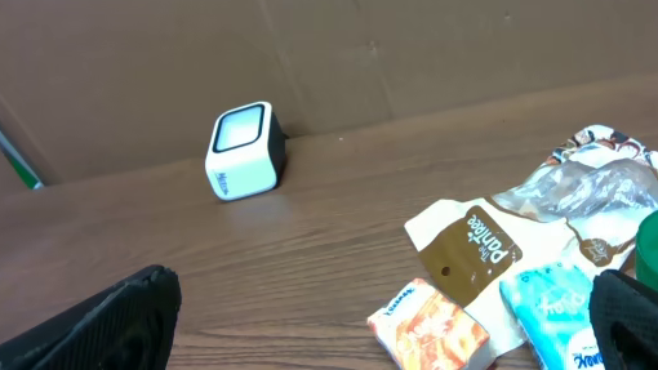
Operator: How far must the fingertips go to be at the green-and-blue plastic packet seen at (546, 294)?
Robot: 19.2 centimeters.
